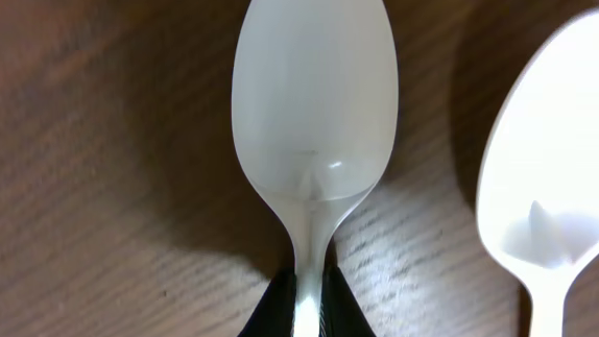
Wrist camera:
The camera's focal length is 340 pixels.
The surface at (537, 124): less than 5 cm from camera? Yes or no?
no
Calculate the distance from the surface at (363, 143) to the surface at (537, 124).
I get 3.8 cm.
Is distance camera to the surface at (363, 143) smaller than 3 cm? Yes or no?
no
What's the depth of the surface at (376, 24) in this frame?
It's roughly 6.9 cm from the lens.
